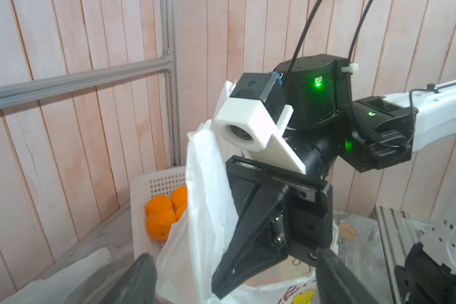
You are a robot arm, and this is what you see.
left/right shift for the white bag @ <193, 299>:
1.1 in to the left.
Gripper-view vertical move to the white bag @ <193, 299>:
Down.
camera-to-white bag @ <193, 299> distance:
6.3 in.
